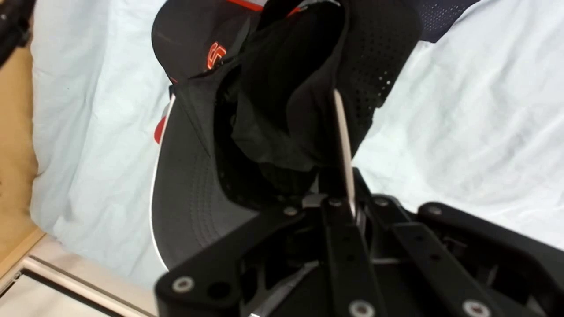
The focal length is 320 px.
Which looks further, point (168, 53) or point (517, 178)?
point (517, 178)

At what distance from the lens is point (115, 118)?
1.939ft

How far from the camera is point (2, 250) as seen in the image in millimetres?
884

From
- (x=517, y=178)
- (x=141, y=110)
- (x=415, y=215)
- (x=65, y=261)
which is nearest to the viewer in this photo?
(x=415, y=215)

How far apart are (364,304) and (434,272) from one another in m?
0.025

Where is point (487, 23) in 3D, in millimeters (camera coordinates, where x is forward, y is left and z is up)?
(376, -237, 158)

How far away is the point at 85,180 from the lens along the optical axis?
28.48 inches

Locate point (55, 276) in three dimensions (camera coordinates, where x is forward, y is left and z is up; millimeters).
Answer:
(1323, 934, -479)

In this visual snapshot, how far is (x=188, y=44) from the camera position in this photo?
40.2cm

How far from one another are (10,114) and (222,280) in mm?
667

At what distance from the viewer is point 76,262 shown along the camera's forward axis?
1355mm

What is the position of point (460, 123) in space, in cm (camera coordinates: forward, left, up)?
(46.0, -25.1, 5.2)

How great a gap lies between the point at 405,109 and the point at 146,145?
1.533 feet

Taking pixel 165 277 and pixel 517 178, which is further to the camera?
pixel 517 178

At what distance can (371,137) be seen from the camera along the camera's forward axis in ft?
1.678

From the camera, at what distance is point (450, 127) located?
46.7 centimetres

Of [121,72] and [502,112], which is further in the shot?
[121,72]

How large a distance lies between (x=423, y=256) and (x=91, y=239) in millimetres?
1001

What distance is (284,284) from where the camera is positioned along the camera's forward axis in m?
0.118

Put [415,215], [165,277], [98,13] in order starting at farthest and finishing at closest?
[98,13]
[415,215]
[165,277]

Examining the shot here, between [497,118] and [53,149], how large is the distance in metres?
0.801

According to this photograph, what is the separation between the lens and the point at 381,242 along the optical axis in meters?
0.114

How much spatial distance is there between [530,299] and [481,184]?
48.5 cm
